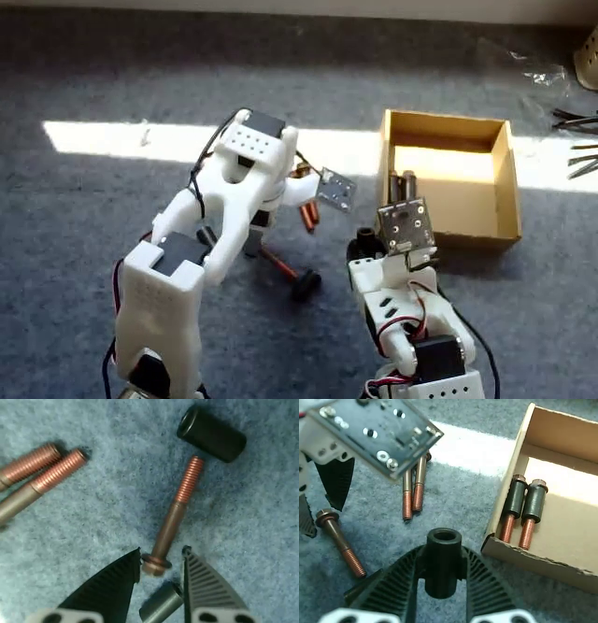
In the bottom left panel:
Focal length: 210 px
Between the copper bolt located at x=173, y=522 and the black sleeve located at x=212, y=432, the one lying at greater depth is the copper bolt.
The longest side of the black sleeve located at x=212, y=432 is approximately 3.5 cm.
The distance from the black sleeve located at x=212, y=432 to the copper bolt located at x=173, y=522 is 5.2 cm.
